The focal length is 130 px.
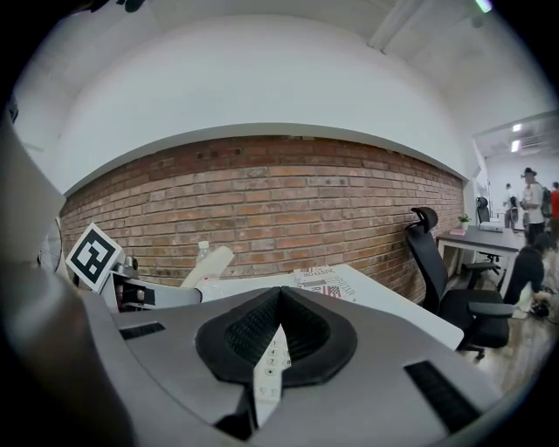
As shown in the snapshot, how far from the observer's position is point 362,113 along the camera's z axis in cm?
51.6

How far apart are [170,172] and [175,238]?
34.7cm

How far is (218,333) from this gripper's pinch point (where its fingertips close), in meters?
0.063

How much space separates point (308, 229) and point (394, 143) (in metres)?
0.736

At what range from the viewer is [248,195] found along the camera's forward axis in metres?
0.603

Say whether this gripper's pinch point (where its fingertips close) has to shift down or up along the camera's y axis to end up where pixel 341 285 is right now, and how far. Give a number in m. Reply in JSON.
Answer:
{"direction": "down", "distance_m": 0.170}

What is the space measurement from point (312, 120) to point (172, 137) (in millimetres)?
620

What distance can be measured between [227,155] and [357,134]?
65.8 centimetres

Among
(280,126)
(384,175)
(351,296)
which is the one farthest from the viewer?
(384,175)

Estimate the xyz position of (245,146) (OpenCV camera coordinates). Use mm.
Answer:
(-175, -378, 590)

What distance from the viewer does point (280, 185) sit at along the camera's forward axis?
2.033 feet

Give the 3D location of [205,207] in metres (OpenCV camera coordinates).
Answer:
(-0.361, -0.072, 0.579)

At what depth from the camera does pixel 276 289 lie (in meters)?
0.105

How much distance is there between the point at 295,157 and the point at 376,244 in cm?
69.0

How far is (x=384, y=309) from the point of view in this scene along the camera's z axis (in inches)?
11.28

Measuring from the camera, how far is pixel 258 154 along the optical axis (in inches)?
23.60

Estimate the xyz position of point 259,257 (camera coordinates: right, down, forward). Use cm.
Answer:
(-10.3, 17.2, 62.0)

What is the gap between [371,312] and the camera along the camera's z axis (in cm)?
6.1

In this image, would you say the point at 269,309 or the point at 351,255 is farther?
the point at 351,255

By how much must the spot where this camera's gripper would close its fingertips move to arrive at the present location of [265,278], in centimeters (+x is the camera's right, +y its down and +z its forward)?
(-7.1, 21.8, 50.2)

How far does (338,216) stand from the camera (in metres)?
0.662

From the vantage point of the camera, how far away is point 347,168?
659mm

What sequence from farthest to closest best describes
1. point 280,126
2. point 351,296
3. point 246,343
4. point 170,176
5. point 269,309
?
1. point 170,176
2. point 280,126
3. point 351,296
4. point 269,309
5. point 246,343

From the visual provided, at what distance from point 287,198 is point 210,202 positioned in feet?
1.213

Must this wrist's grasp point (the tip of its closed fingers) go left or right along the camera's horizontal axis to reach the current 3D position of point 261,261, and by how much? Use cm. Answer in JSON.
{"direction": "left", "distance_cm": 8.8}

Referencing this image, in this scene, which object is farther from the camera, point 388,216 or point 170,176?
point 388,216

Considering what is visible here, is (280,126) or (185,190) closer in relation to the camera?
(280,126)
